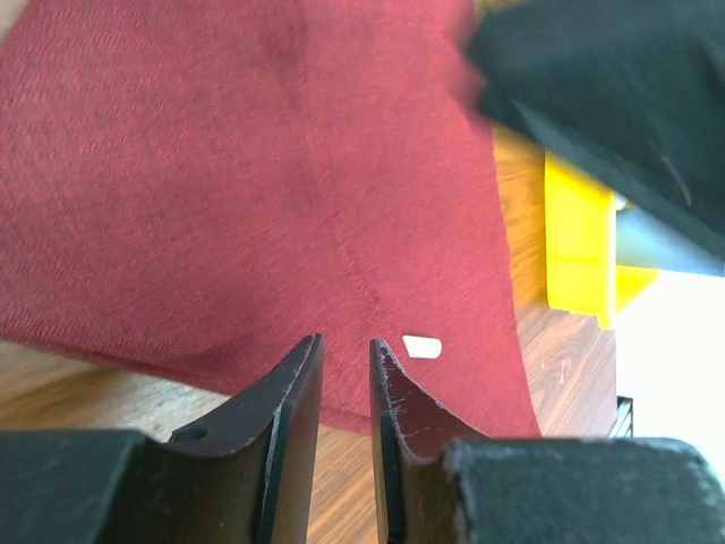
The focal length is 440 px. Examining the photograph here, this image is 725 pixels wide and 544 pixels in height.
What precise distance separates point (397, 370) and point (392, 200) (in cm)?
15.5

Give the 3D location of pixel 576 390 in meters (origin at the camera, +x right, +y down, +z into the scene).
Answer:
(0.245, 0.136, 0.521)

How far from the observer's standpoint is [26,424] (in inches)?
5.15

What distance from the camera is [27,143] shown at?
0.128 meters

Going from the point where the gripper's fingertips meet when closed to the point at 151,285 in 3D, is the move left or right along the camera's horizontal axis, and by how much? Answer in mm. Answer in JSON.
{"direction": "left", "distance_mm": 69}

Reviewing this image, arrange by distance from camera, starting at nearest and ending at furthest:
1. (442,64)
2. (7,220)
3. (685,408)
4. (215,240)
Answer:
(7,220)
(215,240)
(442,64)
(685,408)

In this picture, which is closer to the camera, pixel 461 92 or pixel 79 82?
pixel 79 82

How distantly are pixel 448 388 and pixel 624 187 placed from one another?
0.241 metres

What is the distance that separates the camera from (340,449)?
0.231 meters

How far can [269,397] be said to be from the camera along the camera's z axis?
0.303 feet

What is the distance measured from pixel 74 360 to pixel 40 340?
12 mm

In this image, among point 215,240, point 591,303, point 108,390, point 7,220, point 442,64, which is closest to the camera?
point 7,220

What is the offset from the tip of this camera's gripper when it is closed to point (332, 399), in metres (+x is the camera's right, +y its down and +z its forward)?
(-0.011, 0.038, 0.074)

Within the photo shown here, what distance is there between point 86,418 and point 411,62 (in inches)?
9.44

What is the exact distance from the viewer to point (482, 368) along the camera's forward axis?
0.342m

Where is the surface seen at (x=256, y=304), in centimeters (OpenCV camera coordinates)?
(-4.8, 1.2, 18.8)

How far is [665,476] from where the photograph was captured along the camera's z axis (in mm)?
32

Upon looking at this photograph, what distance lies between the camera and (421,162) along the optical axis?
0.273 meters

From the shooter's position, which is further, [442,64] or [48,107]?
[442,64]

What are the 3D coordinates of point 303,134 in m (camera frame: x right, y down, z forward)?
(-0.031, -0.065, 0.203)

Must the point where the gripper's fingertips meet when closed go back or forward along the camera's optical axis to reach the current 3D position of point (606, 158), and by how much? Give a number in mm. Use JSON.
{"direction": "back", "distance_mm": 67}

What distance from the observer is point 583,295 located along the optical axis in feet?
1.327

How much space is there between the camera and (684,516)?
0.030m

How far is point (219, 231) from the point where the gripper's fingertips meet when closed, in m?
0.071

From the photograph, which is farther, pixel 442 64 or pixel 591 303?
pixel 591 303

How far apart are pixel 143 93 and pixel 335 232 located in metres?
0.102
